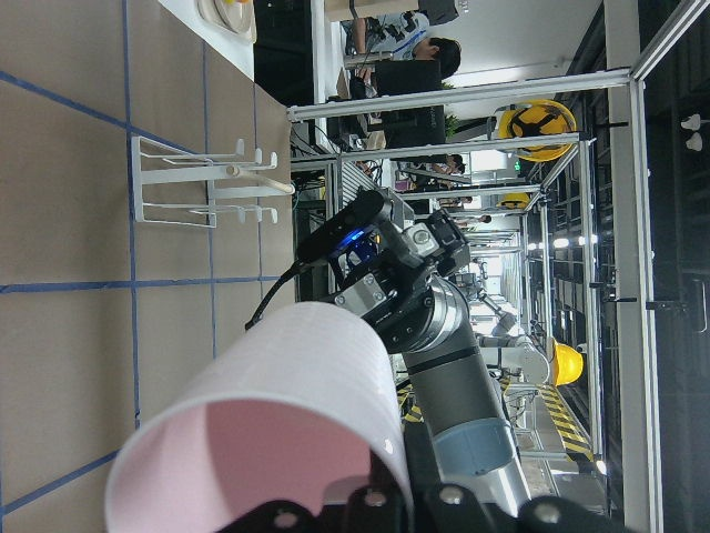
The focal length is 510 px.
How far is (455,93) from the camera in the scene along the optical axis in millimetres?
1355

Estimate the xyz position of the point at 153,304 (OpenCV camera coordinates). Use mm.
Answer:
(-330, 58, 830)

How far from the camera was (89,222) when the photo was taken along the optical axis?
0.695 m

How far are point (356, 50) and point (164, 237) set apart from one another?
1.976m

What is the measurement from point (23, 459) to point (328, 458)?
22.20 inches

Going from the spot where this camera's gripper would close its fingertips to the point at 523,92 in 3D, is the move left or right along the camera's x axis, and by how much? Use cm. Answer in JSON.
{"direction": "right", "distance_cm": 41.6}

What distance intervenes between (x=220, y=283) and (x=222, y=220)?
132 millimetres

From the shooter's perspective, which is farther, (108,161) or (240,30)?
(240,30)

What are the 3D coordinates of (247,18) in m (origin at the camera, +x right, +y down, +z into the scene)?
(-0.288, -0.653, 1.341)

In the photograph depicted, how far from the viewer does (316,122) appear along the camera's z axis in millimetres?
2030

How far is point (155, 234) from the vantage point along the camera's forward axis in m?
0.843

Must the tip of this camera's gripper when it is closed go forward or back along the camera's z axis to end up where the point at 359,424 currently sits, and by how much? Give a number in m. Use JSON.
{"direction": "back", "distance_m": 0.036}

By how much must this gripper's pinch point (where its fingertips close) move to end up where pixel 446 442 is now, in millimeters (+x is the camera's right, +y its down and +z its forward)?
(67, 100, 305)

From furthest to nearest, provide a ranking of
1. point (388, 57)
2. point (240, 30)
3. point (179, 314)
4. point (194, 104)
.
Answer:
point (388, 57) > point (240, 30) > point (194, 104) > point (179, 314)

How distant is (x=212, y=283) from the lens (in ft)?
3.336

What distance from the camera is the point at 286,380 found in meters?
0.126

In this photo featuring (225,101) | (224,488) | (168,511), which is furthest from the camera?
(225,101)

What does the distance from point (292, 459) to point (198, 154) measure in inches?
33.99

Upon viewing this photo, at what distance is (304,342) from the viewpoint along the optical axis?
155 millimetres

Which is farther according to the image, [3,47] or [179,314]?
[179,314]

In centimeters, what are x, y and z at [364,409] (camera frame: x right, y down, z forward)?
(0.2, 3.6, 13.3)

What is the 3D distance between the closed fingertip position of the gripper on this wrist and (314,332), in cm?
4.6

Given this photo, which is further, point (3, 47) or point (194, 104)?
point (194, 104)

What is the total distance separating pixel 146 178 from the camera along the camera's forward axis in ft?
2.636

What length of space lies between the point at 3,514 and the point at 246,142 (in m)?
0.861

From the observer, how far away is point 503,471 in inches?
17.92

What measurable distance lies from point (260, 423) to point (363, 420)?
73 millimetres
